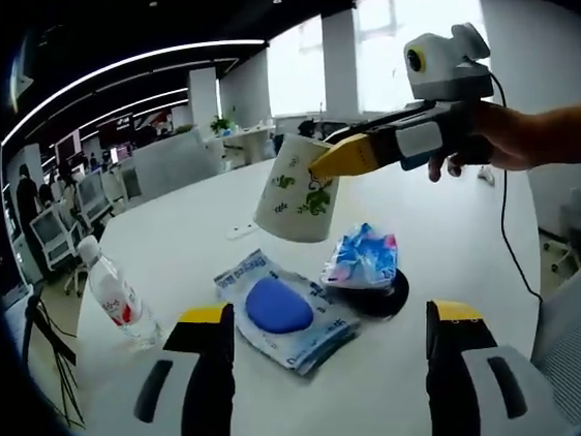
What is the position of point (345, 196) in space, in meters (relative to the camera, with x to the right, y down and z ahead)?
(0.154, -0.059, 0.597)

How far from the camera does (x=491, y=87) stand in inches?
3.83

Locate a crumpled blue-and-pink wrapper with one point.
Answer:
[362,257]

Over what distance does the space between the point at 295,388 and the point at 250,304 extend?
0.456 ft

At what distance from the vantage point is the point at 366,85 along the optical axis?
2.357 meters

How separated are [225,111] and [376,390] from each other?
7.046m

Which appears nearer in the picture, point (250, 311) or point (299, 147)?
point (299, 147)

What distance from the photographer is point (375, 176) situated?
0.719 metres

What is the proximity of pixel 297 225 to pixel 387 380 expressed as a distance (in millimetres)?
195

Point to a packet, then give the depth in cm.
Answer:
(316, 335), 23.5 cm

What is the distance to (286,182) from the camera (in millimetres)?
174

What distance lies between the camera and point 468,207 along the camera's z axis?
0.448 metres

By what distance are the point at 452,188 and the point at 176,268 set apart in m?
0.803

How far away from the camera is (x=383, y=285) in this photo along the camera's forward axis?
0.252 metres

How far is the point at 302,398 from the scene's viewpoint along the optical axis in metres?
0.174

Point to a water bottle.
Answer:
(117, 294)

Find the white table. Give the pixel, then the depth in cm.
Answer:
[178, 238], 51.3 cm

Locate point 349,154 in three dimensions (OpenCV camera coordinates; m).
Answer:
(0.040, -0.044, 0.143)

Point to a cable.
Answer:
[505, 238]

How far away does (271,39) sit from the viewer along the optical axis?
3385 mm

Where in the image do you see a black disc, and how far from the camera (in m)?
(390, 298), 0.266 m

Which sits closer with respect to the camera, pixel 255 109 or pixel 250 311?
pixel 250 311

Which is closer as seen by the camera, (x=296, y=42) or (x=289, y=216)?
(x=289, y=216)
